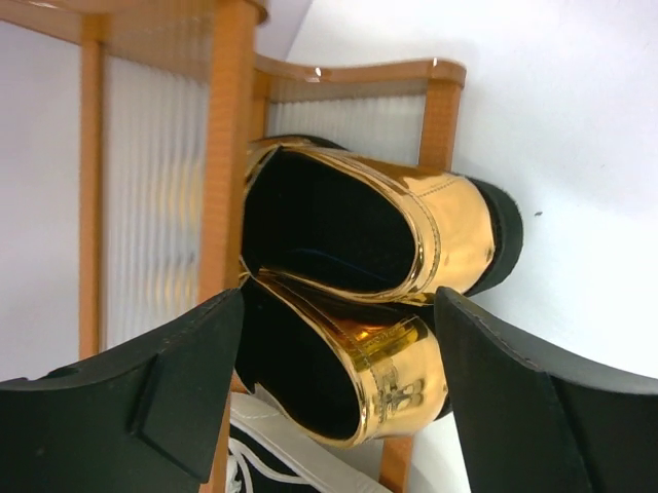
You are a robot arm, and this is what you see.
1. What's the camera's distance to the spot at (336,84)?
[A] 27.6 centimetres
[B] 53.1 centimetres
A
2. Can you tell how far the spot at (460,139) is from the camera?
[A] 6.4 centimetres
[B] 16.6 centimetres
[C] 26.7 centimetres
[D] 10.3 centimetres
C
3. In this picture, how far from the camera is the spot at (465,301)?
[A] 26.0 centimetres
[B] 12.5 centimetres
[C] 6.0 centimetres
B
